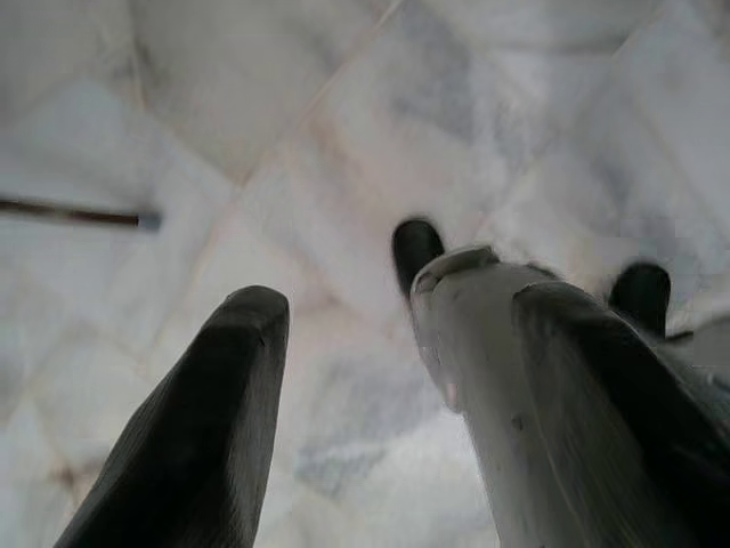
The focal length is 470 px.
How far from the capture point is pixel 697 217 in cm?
59.5

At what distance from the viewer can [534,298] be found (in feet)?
0.308

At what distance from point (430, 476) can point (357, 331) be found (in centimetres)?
22.9

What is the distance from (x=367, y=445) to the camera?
2.105ft

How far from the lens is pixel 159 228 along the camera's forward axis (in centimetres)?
62.3

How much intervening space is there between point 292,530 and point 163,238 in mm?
452

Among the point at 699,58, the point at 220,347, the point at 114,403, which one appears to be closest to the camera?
the point at 220,347

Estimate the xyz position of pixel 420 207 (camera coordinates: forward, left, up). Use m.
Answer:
(0.602, -0.064, 0.086)

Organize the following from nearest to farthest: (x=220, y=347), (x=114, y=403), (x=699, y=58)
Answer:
(x=220, y=347) → (x=699, y=58) → (x=114, y=403)

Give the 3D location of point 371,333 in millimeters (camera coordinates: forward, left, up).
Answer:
(622, 0, -82)

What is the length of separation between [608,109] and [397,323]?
38.3cm

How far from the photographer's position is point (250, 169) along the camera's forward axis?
0.607 m

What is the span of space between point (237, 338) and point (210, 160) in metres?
0.591

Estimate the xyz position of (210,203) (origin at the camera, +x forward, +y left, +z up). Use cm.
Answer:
(61.5, 21.4, 9.2)

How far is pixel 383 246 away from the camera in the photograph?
2.000 feet

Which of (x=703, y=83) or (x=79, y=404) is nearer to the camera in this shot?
(x=703, y=83)

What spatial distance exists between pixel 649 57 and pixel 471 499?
0.623 metres

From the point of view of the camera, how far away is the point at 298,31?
22.90 inches

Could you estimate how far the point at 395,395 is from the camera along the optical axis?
0.631 meters

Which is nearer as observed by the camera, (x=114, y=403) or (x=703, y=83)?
(x=703, y=83)

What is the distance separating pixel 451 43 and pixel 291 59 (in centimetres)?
20.2

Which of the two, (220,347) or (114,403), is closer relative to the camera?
(220,347)

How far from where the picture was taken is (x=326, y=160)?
1.969ft
